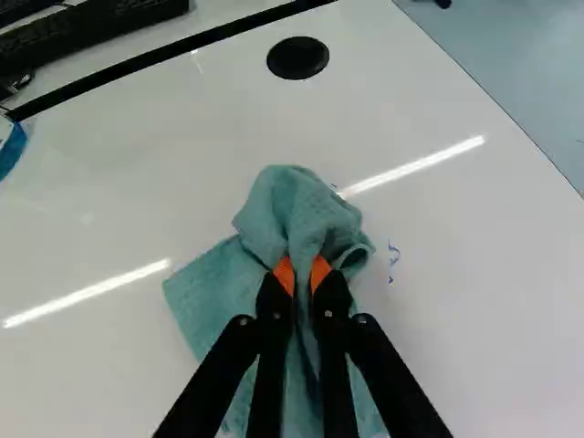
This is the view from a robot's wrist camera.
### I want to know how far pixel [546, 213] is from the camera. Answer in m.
0.215 m

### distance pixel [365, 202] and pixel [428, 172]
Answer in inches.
3.1 in

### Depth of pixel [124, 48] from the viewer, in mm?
340 mm

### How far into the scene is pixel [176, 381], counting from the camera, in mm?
188 mm

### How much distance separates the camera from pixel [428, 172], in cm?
23.9 cm

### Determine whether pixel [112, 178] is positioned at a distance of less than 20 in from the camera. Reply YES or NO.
YES

